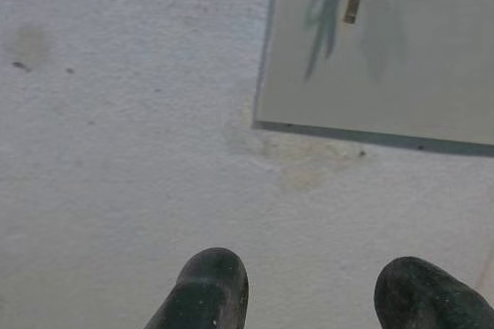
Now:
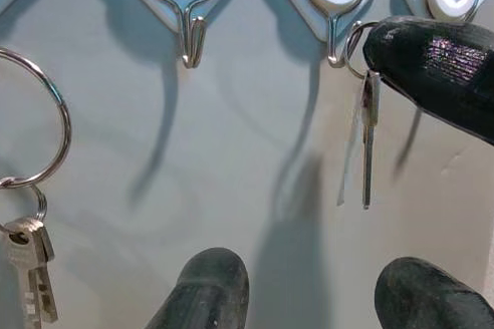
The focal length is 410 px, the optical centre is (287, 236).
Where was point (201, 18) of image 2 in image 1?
out of view
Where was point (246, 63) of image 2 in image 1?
out of view
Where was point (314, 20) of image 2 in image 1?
out of view
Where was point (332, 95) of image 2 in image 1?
out of view
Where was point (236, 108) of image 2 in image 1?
out of view
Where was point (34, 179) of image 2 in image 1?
out of view
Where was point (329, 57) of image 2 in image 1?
out of view
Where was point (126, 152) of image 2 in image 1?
out of view
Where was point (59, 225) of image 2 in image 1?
out of view
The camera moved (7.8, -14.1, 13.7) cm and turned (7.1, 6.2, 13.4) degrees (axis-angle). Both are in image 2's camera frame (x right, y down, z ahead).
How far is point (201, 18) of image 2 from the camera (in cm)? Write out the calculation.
Match in image 1: out of view, so can't triangulate
Depth by eye ≈ 14.5 cm
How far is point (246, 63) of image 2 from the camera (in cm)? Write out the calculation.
Match in image 1: out of view, so can't triangulate
Depth by eye ≈ 15.8 cm
